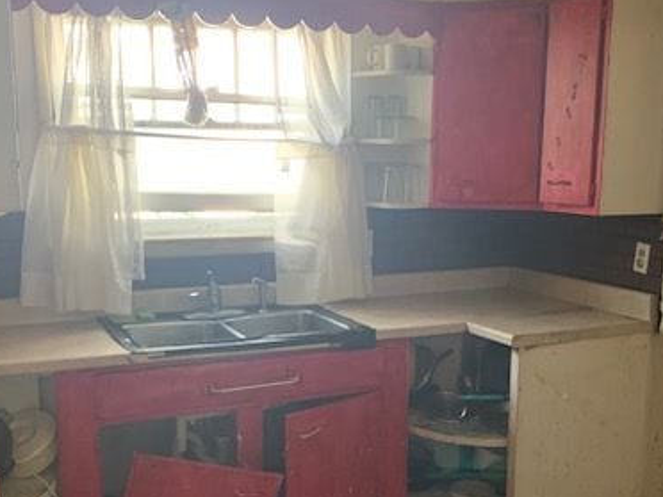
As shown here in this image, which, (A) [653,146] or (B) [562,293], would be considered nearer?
(A) [653,146]

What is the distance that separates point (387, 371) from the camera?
268 centimetres

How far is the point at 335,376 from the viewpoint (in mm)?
2587

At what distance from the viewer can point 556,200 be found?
2.80 metres

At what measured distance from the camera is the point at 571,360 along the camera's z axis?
265 centimetres

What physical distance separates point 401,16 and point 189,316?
4.11 feet

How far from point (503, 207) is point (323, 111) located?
72 centimetres

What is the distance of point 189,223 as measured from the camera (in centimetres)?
295

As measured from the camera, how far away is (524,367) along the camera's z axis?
8.44 ft

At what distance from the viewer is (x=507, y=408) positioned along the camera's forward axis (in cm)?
289

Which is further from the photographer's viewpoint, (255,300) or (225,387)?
(255,300)

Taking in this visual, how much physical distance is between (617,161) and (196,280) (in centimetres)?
148

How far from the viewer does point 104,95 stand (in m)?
2.60

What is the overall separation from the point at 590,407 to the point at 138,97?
6.01ft

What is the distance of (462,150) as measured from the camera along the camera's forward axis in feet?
9.71

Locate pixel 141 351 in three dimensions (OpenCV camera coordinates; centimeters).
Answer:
(-54, 29, 233)

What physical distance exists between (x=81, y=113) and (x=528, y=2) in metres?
1.52

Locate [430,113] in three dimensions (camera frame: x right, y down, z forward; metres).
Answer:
(0.36, -0.48, 2.98)

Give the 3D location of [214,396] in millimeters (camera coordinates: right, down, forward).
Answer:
(-348, 442, 2431)

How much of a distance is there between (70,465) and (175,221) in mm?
967

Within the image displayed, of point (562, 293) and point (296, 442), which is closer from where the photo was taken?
point (296, 442)
